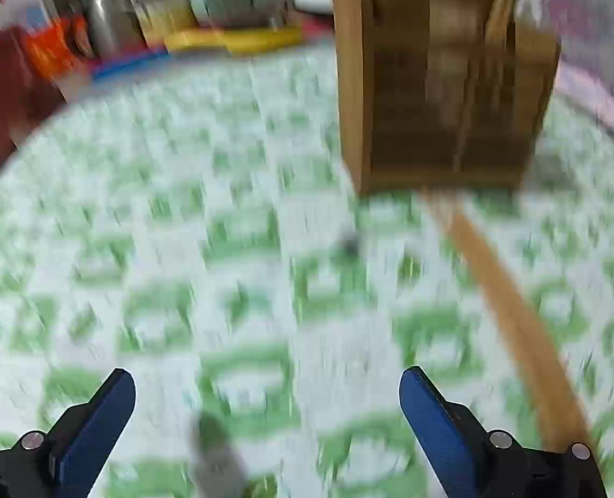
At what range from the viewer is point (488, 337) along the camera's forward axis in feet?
0.490

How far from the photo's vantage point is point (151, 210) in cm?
21.8

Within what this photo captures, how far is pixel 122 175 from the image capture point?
0.834 feet

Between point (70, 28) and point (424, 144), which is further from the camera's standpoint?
point (70, 28)

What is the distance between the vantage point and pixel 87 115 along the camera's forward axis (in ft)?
1.315

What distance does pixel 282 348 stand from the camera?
0.148m

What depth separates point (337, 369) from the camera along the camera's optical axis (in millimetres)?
141

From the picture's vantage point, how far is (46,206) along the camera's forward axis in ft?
0.775

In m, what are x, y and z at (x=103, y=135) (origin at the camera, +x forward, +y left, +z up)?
(0.325, 0.239, 0.144)

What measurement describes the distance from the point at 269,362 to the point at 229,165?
167mm

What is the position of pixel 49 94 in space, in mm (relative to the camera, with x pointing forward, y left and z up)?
(1361, 1486, 985)

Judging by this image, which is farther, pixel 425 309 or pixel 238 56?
pixel 238 56

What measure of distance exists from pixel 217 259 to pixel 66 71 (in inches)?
77.63

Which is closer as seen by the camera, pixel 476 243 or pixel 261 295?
pixel 261 295

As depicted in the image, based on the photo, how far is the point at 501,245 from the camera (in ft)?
0.630

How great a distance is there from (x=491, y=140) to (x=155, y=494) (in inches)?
10.85

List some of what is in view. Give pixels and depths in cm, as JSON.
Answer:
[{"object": "counter", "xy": [171, 258], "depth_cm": 18.6}]

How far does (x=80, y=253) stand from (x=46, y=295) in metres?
0.039
